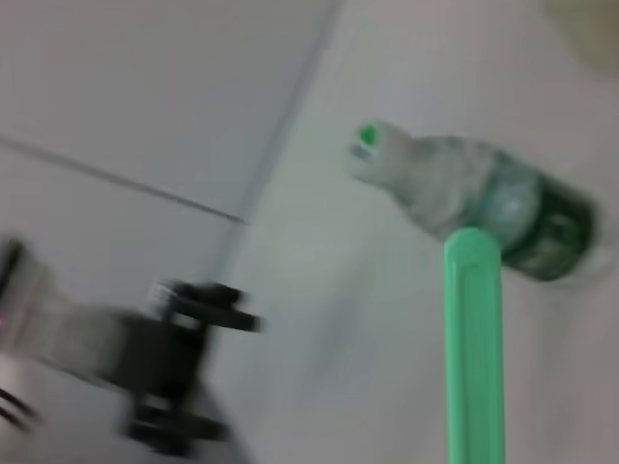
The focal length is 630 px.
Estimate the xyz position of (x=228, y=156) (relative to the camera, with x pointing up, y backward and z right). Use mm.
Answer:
(104, -870, -111)

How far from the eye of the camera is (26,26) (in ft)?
2.354

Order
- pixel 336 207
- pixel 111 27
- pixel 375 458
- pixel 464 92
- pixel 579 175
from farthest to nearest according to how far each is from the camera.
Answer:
1. pixel 111 27
2. pixel 336 207
3. pixel 464 92
4. pixel 375 458
5. pixel 579 175

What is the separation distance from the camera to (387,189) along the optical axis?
0.334 meters

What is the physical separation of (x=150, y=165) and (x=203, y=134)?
8.1cm

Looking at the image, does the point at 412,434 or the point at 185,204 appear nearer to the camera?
the point at 412,434

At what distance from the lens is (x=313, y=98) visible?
798 mm

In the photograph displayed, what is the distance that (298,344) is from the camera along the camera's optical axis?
2.029ft

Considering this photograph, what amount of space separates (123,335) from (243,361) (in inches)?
8.75

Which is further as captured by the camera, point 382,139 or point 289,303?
point 289,303

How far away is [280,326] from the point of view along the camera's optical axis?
658mm

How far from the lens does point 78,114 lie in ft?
2.523

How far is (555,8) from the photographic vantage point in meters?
0.430

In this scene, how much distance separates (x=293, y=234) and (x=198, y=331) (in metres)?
0.239

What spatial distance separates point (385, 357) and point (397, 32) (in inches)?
14.24

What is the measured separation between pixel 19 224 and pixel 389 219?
1.535ft

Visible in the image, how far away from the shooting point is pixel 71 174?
0.785m

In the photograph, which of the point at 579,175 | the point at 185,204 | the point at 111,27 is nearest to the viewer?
the point at 579,175

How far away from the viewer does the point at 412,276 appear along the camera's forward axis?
52.2 cm

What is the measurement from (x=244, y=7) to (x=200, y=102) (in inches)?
5.26

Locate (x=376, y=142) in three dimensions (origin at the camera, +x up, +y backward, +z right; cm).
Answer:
(4.4, -31.1, 3.3)

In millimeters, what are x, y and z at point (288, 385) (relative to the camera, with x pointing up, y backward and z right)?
(-147, -607, -20)
